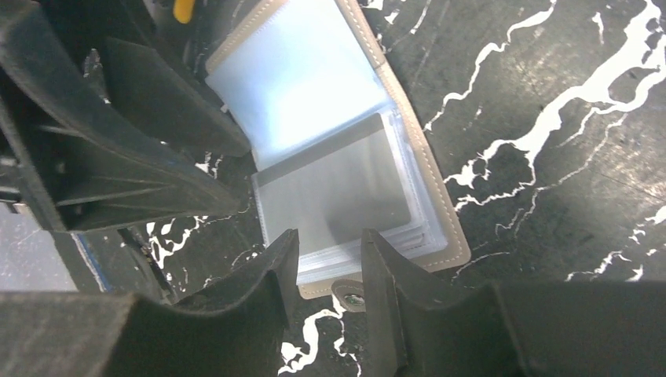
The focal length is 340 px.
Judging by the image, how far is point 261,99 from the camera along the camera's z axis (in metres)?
0.194

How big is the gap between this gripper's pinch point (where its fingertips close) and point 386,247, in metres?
0.039

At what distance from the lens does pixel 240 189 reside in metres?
0.229

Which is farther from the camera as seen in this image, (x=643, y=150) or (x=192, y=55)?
(x=192, y=55)

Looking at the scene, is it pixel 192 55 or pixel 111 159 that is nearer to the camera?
pixel 111 159

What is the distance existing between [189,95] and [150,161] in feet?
0.181

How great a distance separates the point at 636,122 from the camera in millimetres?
123

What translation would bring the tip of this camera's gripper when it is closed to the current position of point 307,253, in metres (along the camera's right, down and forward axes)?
(-0.012, 0.015, 0.038)

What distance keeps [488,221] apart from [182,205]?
150 millimetres

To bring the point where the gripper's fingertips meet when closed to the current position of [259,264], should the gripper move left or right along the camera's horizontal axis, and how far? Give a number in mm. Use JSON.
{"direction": "left", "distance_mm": 20}

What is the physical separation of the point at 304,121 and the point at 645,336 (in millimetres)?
166

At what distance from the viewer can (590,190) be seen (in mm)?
133

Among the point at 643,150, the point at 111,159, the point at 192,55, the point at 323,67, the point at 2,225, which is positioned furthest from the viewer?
the point at 2,225

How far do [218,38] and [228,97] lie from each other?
4.2 cm

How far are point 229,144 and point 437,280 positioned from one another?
15.9cm

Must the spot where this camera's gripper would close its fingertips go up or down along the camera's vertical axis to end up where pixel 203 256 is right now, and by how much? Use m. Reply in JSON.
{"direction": "down", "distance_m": 0.030}

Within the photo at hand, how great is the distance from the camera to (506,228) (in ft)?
0.495

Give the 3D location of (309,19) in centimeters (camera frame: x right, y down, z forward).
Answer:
(-1.2, -8.7, 17.1)

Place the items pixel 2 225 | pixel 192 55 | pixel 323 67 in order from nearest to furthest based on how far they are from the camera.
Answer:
pixel 323 67, pixel 192 55, pixel 2 225

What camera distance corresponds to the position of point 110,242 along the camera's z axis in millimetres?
333

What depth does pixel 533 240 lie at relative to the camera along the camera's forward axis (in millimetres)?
146

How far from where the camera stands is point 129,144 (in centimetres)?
13.4

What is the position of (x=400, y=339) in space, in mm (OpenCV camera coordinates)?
(14, 31, 70)

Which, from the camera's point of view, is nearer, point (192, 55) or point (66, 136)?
point (66, 136)

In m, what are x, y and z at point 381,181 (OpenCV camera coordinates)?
(0.023, -0.005, 0.163)

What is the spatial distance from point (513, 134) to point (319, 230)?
0.102 metres

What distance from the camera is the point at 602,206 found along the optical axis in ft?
0.434
